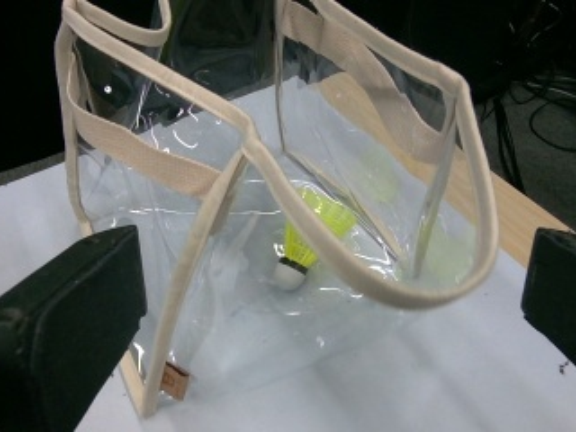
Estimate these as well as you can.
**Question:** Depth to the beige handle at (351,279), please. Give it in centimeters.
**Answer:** 12.4

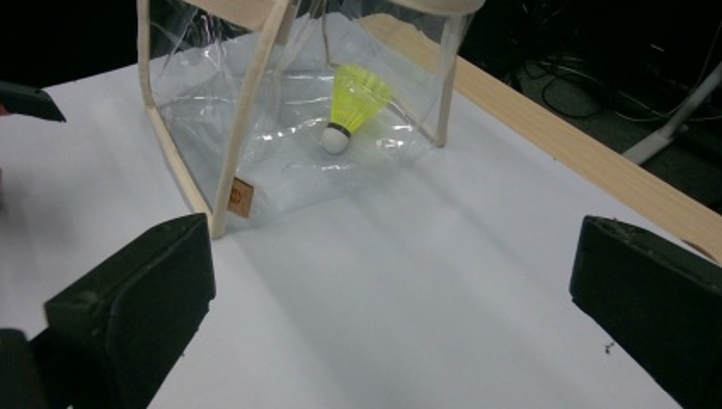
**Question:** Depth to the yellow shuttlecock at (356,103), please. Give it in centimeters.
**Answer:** 36.3

